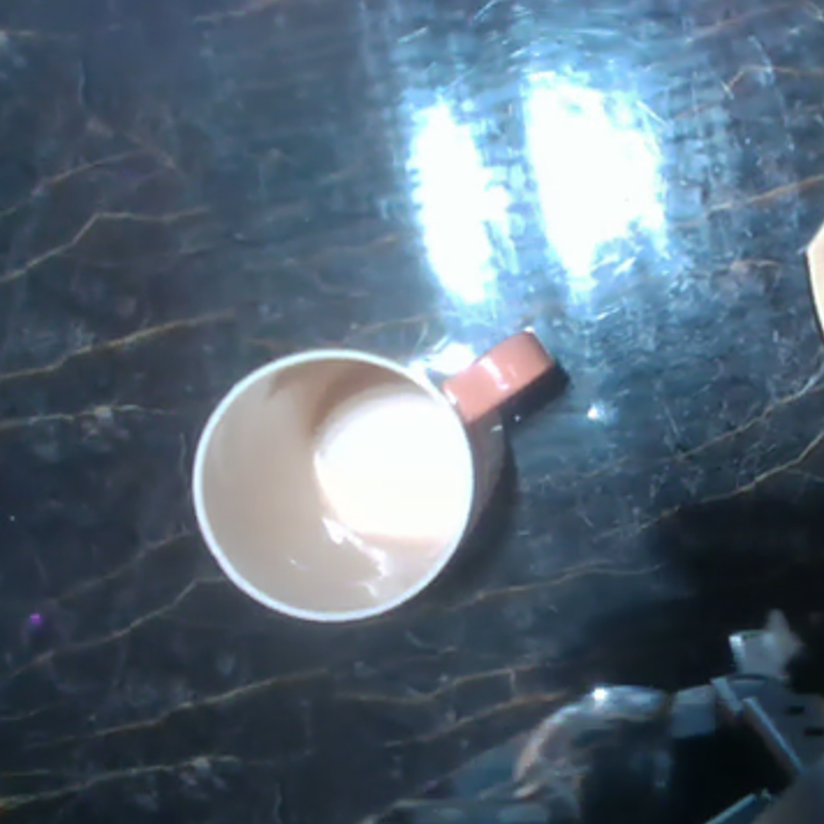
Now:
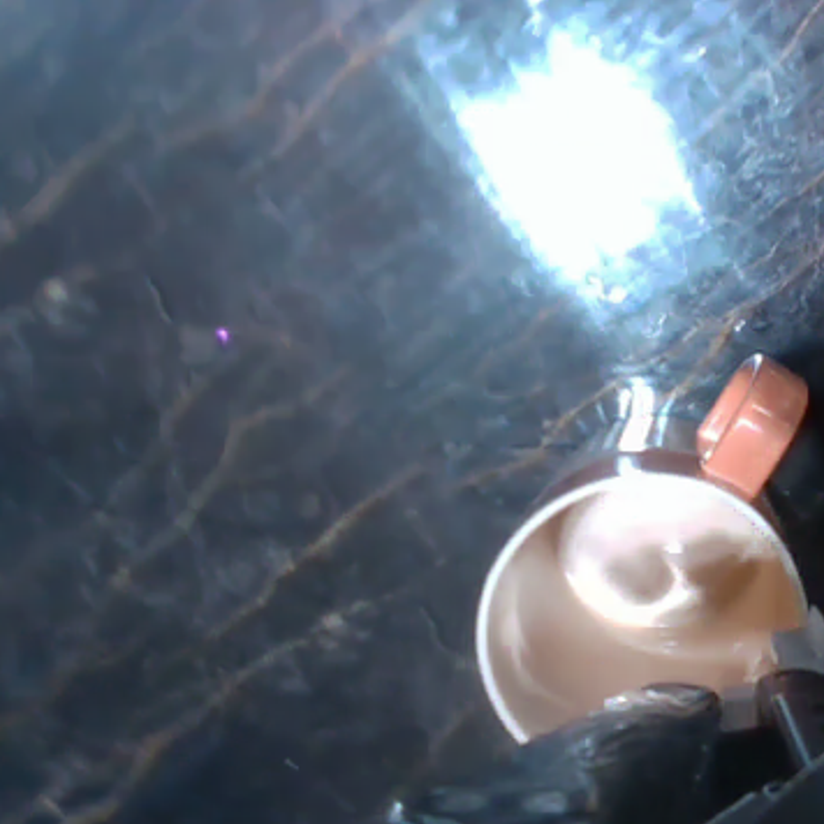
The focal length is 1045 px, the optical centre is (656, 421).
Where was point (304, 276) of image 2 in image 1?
[210, 122]
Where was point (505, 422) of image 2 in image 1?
[320, 309]
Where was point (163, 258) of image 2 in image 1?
[101, 55]
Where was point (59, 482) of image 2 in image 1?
out of view
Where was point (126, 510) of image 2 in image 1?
out of view
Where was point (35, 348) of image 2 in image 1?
out of view
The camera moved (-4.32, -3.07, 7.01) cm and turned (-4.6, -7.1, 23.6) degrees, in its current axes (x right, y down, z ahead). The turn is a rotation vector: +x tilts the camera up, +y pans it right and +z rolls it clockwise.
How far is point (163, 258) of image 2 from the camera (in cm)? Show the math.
Same point in image 1: (101, 55)
Lens distortion: small
With the camera's turn undone = (101, 55) rotated by (4.6, 7.1, -23.6) degrees = (135, 207)
Shift in y = 207 - 258 = -51 px
Pixels from centre = 207 - 421 = -214 px
Depth = (focal length * move down - pixels from centre * move ahead) / shift = (1045 * (-3.07) - (-214) * 7.01) / (-51) = (-3208.15 - (-1500.14)) / (-51) = -1708.01 / (-51) = 33.5 cm
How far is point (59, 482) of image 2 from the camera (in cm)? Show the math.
Same point in image 1: out of view, so can't triangulate
Estimated depth: about 35.1 cm
